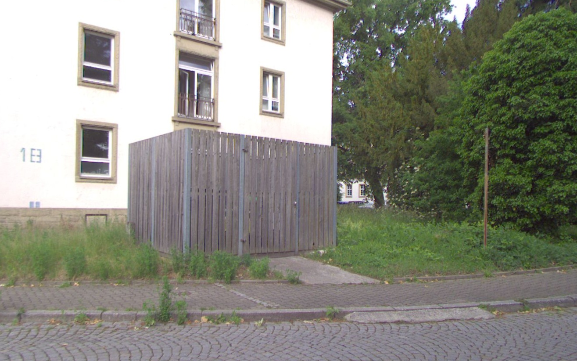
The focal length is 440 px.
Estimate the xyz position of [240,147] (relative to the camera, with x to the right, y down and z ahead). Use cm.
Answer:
(-101, -65, 899)

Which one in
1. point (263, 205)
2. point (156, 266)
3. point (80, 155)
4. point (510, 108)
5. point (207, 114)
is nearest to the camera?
point (156, 266)

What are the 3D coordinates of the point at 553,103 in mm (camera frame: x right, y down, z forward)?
(7087, -1985, 12435)

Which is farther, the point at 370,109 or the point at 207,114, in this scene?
the point at 370,109

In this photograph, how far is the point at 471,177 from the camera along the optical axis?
1531 centimetres

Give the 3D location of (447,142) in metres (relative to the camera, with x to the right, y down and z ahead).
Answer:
(6.24, -1.44, 17.88)

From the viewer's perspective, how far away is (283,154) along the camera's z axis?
382 inches

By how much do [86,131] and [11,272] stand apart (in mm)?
13101

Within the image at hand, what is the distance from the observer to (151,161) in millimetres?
9579

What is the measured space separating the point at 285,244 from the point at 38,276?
16.2 ft

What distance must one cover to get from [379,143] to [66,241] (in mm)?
18768

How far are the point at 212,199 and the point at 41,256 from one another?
3218 millimetres

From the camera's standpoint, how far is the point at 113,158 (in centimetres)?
1648

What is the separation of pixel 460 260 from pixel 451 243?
4.47ft

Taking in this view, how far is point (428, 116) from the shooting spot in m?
23.8

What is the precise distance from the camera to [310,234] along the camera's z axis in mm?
10222

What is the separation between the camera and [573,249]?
1083 cm

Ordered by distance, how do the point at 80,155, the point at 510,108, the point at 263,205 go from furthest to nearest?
the point at 80,155 → the point at 510,108 → the point at 263,205

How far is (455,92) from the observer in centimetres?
1837

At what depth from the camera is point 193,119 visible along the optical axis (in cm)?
1856

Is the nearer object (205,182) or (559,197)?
(205,182)

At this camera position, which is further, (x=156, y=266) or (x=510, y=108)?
(x=510, y=108)

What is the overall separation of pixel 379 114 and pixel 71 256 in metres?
20.5
